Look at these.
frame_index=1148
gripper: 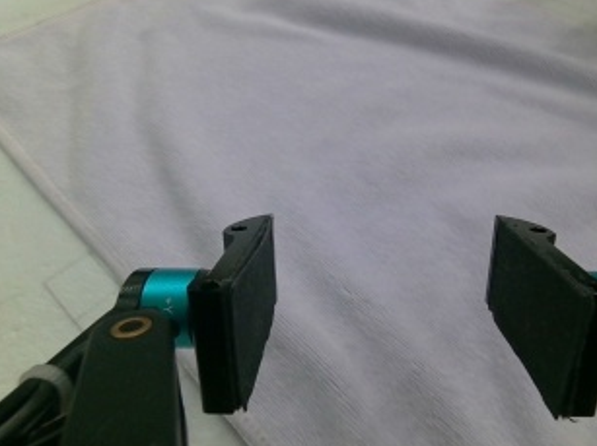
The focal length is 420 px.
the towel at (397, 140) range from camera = 22.1 cm
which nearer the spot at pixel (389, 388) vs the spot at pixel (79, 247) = the spot at pixel (389, 388)
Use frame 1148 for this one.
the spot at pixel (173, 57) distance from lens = 26.9 cm
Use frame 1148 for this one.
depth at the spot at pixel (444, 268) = 17.4 cm
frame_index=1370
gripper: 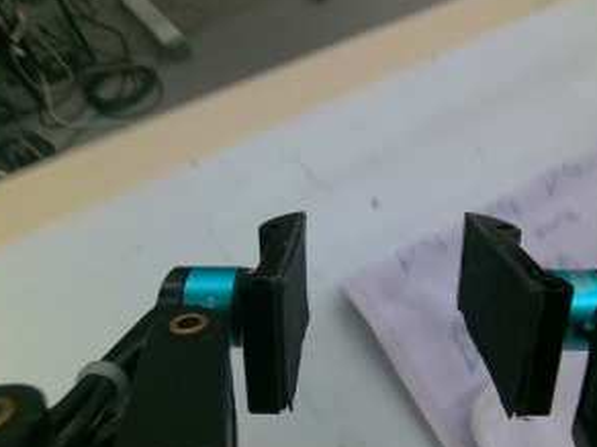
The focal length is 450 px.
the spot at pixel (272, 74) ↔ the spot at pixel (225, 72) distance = 108.9 cm
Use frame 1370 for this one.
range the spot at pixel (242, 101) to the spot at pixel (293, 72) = 4.8 cm
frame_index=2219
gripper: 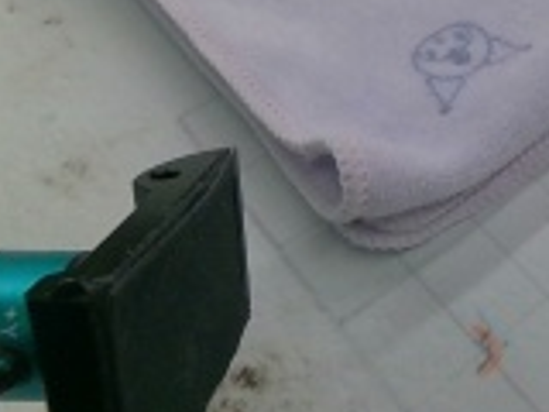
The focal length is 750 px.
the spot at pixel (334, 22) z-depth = 18.9 cm
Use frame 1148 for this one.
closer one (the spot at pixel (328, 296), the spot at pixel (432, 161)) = the spot at pixel (328, 296)
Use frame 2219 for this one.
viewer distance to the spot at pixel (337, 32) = 18.6 cm
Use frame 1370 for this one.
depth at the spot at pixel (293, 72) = 34.8 cm
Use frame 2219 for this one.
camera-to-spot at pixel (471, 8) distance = 18.5 cm
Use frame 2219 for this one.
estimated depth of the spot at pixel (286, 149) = 16.7 cm
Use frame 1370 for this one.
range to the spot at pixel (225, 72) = 136.8 cm
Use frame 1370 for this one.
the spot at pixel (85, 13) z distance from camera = 161.5 cm
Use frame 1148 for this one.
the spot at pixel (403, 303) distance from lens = 16.6 cm
